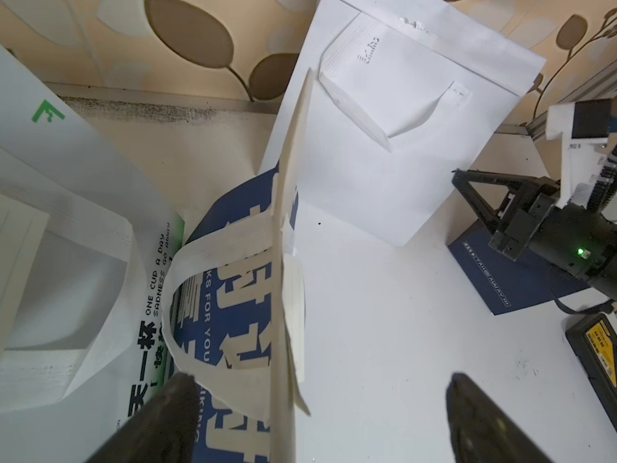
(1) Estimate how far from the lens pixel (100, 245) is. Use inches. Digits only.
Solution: 8.3
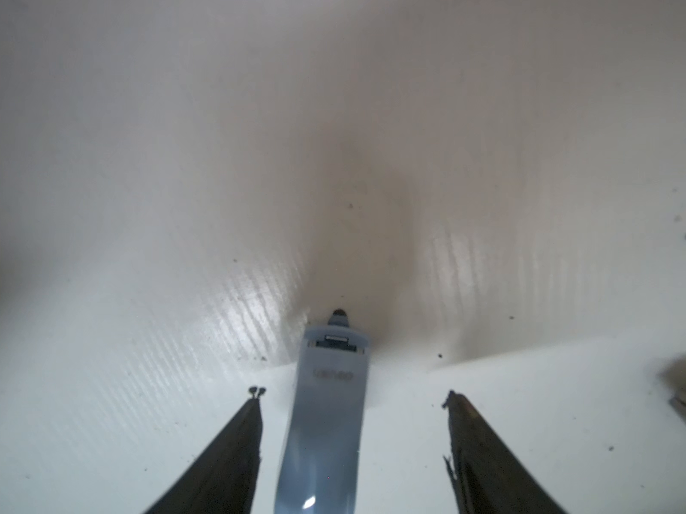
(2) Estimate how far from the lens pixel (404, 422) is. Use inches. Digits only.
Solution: 4.9
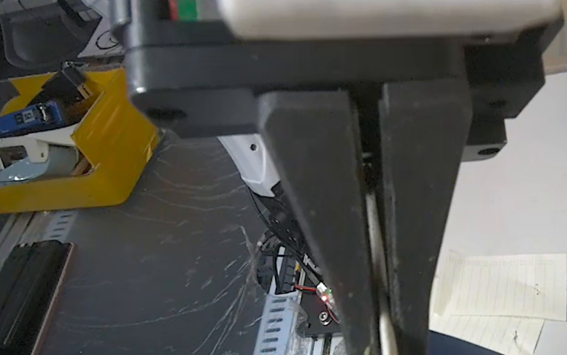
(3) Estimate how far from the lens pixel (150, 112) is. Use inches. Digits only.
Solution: 5.7
